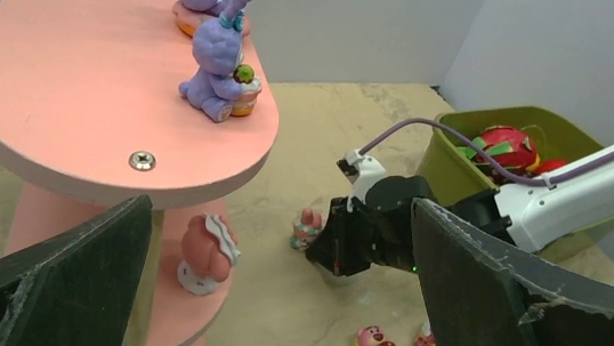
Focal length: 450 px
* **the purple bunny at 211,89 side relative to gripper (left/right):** Left
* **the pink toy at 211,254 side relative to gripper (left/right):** Left
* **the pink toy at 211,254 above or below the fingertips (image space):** Below
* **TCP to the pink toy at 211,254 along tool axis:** 2.9 inches
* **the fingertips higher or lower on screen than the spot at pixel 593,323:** Higher
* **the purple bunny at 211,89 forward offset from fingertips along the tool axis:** 4.5 inches
